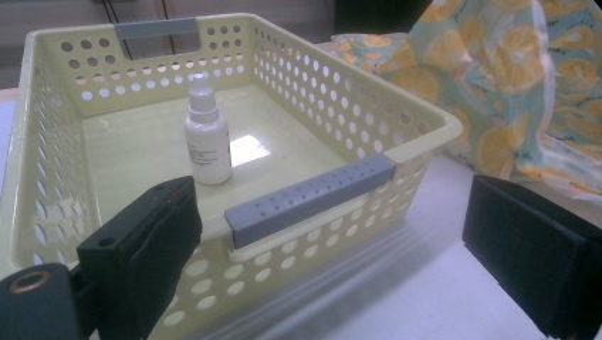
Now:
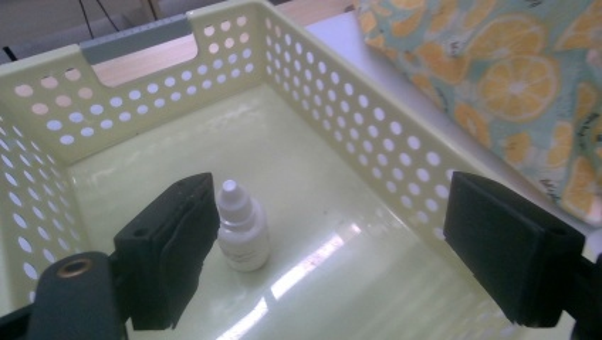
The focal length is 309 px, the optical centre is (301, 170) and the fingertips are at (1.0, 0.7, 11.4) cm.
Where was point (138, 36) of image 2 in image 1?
[159, 24]
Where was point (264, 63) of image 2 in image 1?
[252, 64]
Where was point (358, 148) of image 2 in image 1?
[323, 115]
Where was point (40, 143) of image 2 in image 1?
[66, 93]
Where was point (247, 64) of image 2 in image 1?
[239, 65]
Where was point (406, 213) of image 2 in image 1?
[347, 152]
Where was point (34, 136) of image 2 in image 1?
[64, 86]
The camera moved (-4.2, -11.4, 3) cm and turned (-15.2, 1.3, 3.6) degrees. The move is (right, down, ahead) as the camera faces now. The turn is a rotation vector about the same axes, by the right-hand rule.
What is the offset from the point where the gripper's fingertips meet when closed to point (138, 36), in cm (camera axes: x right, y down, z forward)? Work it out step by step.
Match in image 1: (159, 24)
Lens distortion: small
With the camera's turn undone = (159, 24) rotated by (15.2, -1.3, -3.6) degrees = (109, -84)
Parallax in y = -84 - 36 = -120 px
Pixels from centre = -84 - 170 = -254 px
Depth = (focal length * move down - pixels from centre * move ahead) / parallax = (309 * (-11.4) - (-254) * 3) / (-120) = (-3522.6 - (-762)) / (-120) = -2760.6 / (-120) = 23.0 cm
Right of the camera = (x - centre x) * depth / focal length = (138 - 301) * 23.0 / 309 = -12.1 cm
Down from the camera = (y - centre y) * depth / focal length = (36 - 170) * 23.0 / 309 = -10.0 cm
Offset = (right, down, depth) - fingertips = (-12.1, -10.0, 23.0) - (1.0, 0.7, 11.4) = (-13.1, -10.7, 11.6) cm
Is that point where the fingertips would close? no
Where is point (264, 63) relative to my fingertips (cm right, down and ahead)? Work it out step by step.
Match in image 1: (252, 64)
Lens distortion: small
With the camera's turn undone = (252, 64) rotated by (15.2, -1.3, -3.6) degrees = (227, -36)
Parallax in y = -36 - 63 = -99 px
Pixels from centre = -36 - 170 = -206 px
Depth = (focal length * move down - pixels from centre * move ahead) / parallax = (309 * (-11.4) - (-206) * 3) / (-99) = (-3522.6 - (-618)) / (-99) = -2904.6 / (-99) = 29.3 cm
Right of the camera = (x - centre x) * depth / focal length = (264 - 301) * 29.3 / 309 = -3.5 cm
Down from the camera = (y - centre y) * depth / focal length = (63 - 170) * 29.3 / 309 = -10.1 cm
Offset = (right, down, depth) - fingertips = (-3.5, -10.1, 29.3) - (1.0, 0.7, 11.4) = (-4.5, -10.8, 17.9) cm
Is that point where the fingertips would close? no
